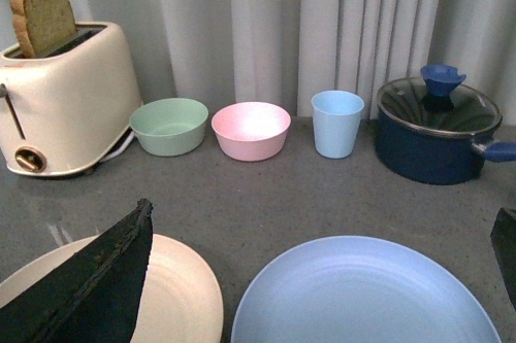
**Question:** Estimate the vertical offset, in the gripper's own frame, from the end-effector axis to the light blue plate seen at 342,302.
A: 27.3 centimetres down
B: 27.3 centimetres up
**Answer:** A

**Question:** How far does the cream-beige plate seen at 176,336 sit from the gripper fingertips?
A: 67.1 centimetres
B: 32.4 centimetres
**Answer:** B

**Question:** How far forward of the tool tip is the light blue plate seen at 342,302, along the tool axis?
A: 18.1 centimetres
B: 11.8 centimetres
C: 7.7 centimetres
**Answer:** A

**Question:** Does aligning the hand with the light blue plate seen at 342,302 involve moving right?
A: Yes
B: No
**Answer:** A

